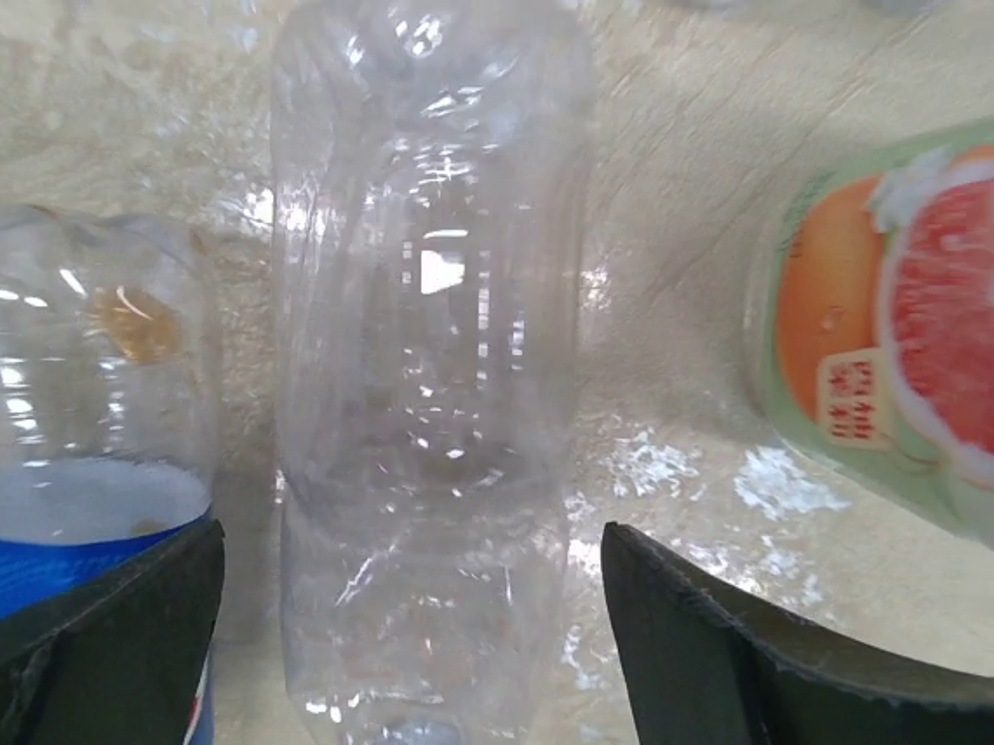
What is the Euclidean distance from the gripper fingertips to the blue cola-label bottle seen at column 46, row 523 (inches)? 3.0 inches.
